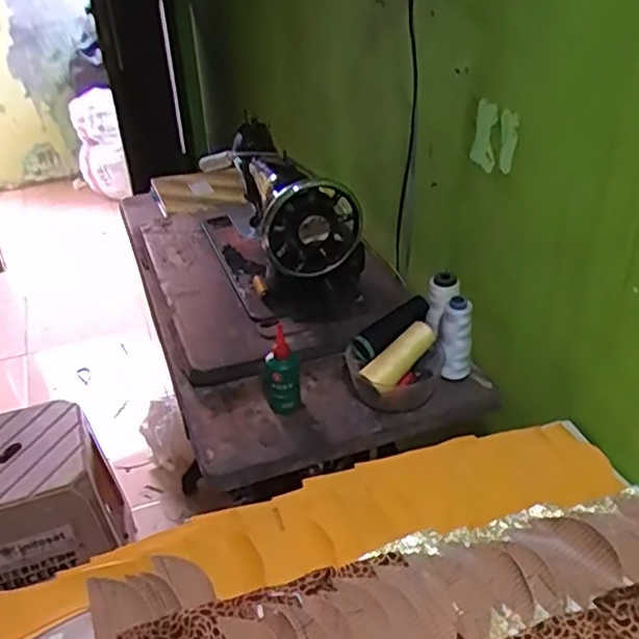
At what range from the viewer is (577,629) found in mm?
594

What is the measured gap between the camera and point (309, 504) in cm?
71.7

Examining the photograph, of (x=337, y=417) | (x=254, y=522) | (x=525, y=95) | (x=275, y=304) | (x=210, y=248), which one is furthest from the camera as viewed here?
(x=210, y=248)

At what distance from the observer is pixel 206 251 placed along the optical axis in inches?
50.03

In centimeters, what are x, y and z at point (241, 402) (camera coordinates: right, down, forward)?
(-10.2, 10.9, 90.3)

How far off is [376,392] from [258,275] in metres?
0.36

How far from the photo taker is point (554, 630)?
0.59m

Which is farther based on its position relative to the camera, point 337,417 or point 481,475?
point 337,417

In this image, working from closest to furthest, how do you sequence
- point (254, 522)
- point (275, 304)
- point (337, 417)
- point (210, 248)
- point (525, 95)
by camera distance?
point (254, 522) < point (525, 95) < point (337, 417) < point (275, 304) < point (210, 248)

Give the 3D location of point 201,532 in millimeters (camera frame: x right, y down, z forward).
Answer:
(-119, 215, 691)

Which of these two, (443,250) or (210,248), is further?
(210,248)

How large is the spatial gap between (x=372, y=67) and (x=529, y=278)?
60.6cm

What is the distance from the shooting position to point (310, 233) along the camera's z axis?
3.108ft

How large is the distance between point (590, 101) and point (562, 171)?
3.62 inches

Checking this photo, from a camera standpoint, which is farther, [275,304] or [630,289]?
[275,304]

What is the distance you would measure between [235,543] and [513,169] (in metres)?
0.55

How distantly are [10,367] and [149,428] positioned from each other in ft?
2.79

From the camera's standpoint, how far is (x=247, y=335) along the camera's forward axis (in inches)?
40.66

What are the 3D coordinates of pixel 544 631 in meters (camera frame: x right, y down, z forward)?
(0.195, 0.270, 0.591)

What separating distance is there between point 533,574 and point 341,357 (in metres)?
0.38

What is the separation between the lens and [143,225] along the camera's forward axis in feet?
4.30

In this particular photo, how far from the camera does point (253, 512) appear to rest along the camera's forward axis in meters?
0.71

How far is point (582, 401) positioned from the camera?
80.9 cm
